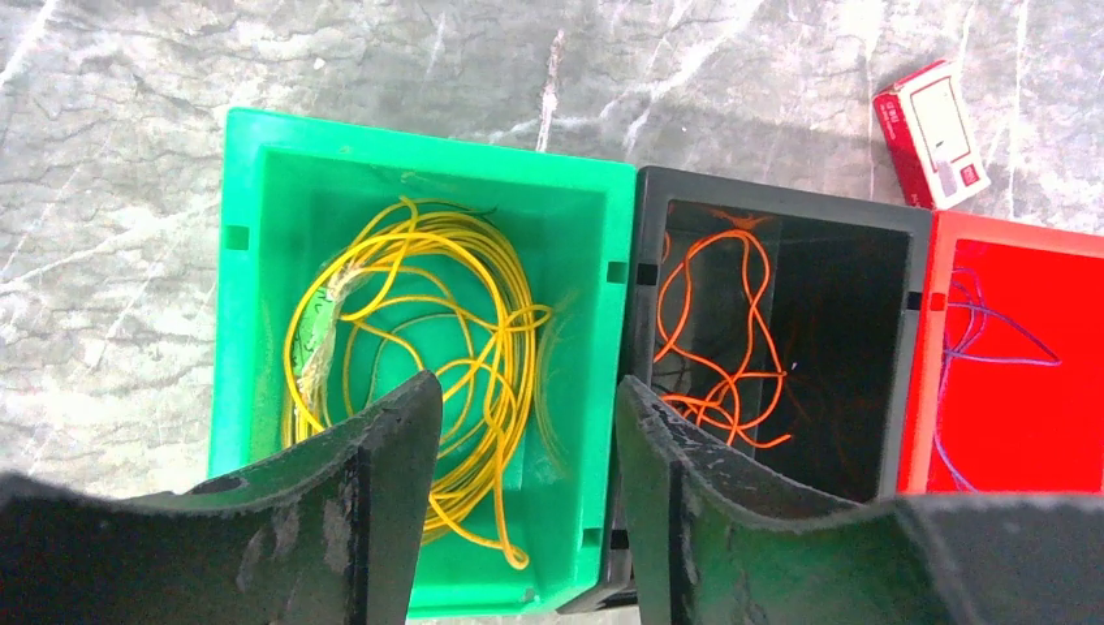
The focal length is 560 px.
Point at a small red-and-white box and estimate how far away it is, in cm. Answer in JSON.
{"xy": [922, 113], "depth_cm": 28.2}
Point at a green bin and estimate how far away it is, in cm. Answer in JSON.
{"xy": [569, 198], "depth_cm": 19.5}
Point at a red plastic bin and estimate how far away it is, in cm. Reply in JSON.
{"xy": [1013, 413], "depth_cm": 28.2}
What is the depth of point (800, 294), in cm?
26.4
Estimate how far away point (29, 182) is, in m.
0.21
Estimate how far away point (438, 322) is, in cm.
24.4
